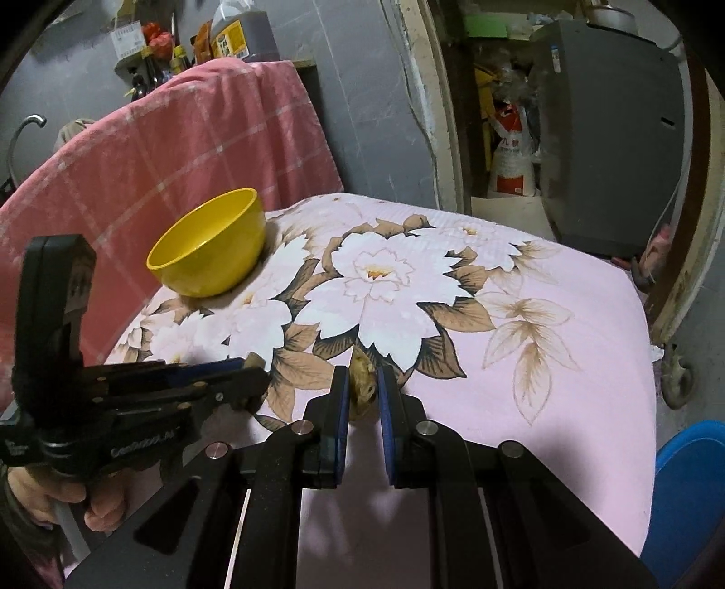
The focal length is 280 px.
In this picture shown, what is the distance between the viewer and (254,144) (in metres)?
0.36

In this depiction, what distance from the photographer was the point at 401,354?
0.468ft

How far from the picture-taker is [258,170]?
0.38 m

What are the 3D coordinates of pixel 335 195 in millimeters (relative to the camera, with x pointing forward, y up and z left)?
(300, 120, 26)

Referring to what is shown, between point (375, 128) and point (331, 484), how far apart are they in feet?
1.99

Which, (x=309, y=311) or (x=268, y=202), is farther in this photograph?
(x=268, y=202)

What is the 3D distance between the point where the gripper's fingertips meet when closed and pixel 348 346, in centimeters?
3.4

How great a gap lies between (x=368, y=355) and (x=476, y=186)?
138.3 centimetres

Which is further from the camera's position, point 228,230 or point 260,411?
point 228,230

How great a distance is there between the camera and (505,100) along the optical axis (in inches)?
37.41

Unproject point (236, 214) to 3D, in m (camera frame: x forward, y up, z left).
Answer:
(0.295, 0.102, 0.145)

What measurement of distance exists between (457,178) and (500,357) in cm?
54.5

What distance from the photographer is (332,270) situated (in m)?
0.20

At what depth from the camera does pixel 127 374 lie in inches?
4.95

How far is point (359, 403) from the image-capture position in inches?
4.59

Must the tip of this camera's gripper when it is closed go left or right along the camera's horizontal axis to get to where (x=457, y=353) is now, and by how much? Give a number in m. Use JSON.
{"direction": "right", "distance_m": 0.047}

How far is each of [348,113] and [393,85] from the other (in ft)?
0.40

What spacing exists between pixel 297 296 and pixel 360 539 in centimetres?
16.2

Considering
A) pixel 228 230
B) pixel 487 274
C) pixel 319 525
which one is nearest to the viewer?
pixel 319 525

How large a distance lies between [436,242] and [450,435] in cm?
14.0

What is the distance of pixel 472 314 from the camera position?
0.447 ft

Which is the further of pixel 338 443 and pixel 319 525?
pixel 319 525

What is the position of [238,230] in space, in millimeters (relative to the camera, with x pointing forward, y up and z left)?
(219, 61, 104)

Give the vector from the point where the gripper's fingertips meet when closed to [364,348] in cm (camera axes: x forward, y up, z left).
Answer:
(2.6, 1.1, -0.2)

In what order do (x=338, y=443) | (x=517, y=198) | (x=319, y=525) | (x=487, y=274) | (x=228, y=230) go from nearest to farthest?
(x=338, y=443) < (x=319, y=525) < (x=487, y=274) < (x=228, y=230) < (x=517, y=198)

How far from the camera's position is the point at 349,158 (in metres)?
0.58

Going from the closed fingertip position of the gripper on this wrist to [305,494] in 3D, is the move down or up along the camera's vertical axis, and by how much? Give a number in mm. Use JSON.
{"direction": "down", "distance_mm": 55}
